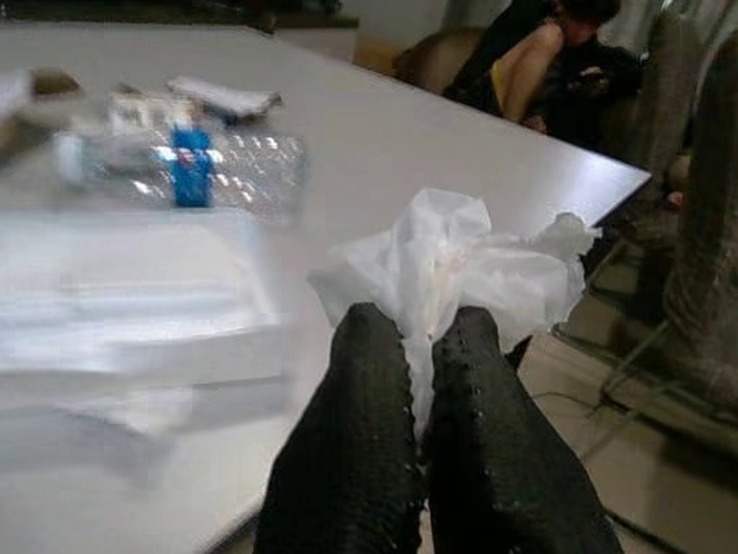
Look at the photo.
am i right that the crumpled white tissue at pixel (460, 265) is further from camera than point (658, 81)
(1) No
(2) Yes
1

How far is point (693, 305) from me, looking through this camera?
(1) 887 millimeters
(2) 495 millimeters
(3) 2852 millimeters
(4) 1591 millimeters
1

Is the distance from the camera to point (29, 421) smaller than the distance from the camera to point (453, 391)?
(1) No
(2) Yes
1

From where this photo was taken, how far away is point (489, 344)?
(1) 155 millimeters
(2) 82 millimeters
2

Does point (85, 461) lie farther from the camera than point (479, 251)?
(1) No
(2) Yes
2

